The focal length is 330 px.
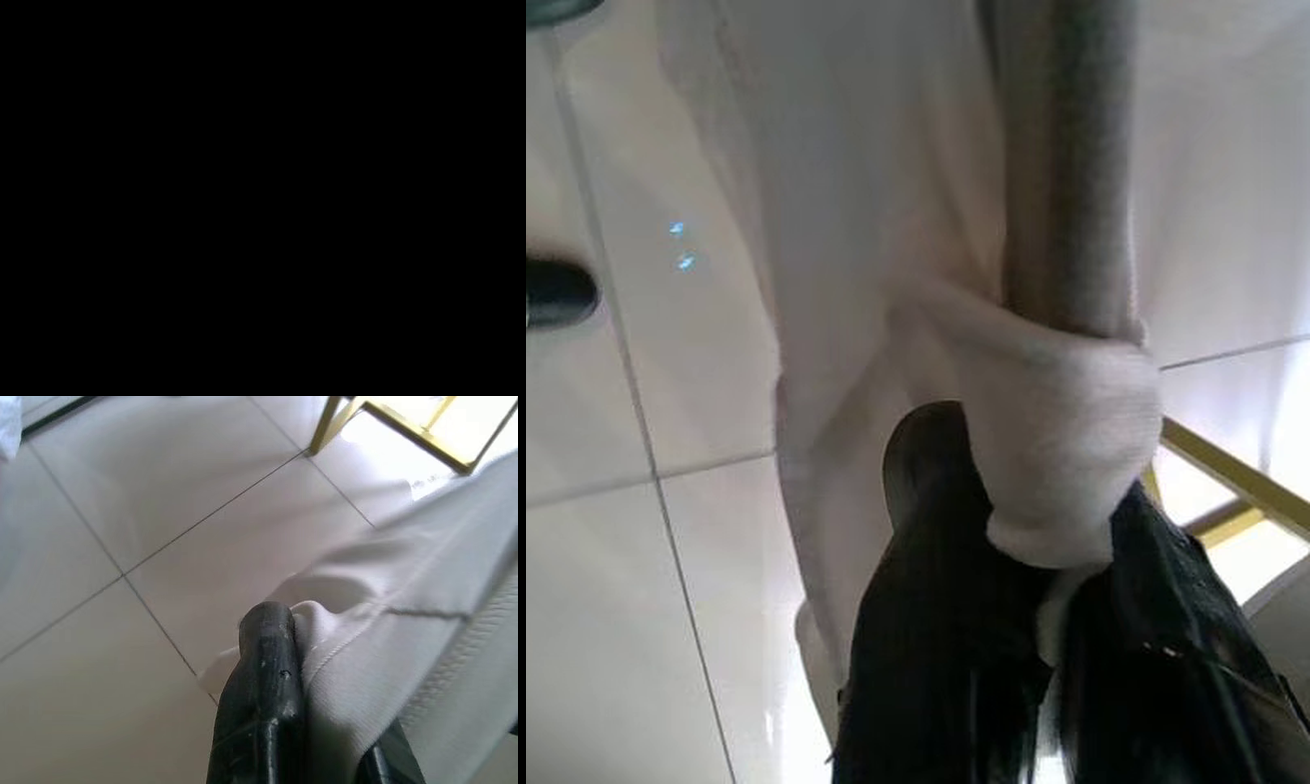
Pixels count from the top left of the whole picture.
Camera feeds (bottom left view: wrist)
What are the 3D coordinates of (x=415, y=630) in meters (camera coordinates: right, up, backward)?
(0.036, -0.009, -0.076)

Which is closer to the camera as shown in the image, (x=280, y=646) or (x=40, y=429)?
(x=280, y=646)

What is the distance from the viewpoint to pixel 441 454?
93.2cm

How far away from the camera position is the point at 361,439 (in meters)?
0.914

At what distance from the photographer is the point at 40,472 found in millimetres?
839

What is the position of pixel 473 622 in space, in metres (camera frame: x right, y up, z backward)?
(0.055, -0.008, -0.084)

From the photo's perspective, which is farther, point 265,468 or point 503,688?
point 265,468

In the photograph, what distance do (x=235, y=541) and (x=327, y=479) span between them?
1.000 ft

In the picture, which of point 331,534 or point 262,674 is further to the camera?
point 331,534

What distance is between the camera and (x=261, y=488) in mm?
854

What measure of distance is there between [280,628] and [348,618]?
1.8 cm

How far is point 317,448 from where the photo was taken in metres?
0.880

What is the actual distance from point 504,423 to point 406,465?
226 mm

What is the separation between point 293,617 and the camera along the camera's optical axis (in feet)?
0.257

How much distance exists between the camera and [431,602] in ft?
0.277

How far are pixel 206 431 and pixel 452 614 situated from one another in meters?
0.933

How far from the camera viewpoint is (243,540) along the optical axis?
0.827 metres
